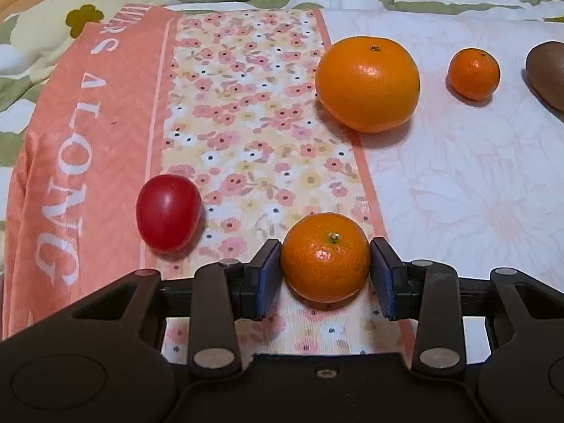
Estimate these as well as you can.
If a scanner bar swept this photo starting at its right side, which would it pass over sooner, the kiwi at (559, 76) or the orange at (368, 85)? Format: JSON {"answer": "the kiwi"}
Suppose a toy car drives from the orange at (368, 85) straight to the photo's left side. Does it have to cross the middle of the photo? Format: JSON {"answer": "yes"}
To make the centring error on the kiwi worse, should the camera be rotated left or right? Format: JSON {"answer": "left"}
